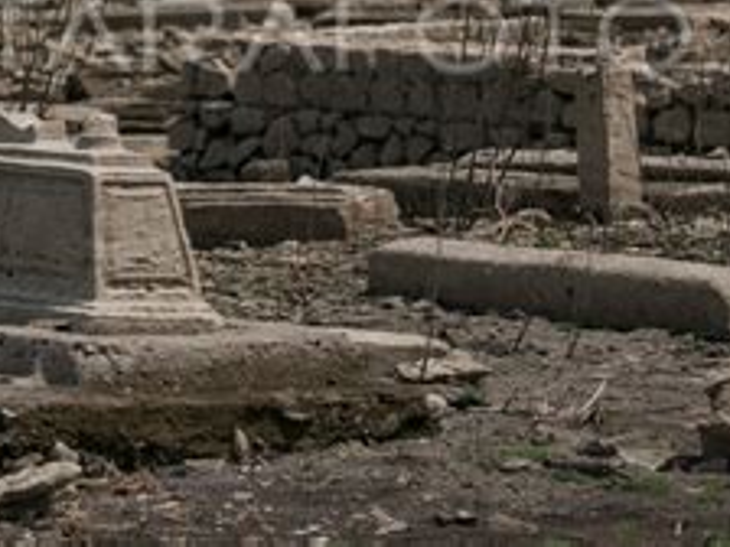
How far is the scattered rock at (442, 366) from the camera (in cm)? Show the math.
Opposite edges: (397, 376), (487, 368)
Physical size ≈ 30.2 cm
Size in pixels = √((487 - 397)² + (376 - 368)²) = 90 px
Focal length ≈ 3660 px
Distance = focal length × physical size / size in pixels = 3660 × 30.2 / 90 = 1228.1 cm
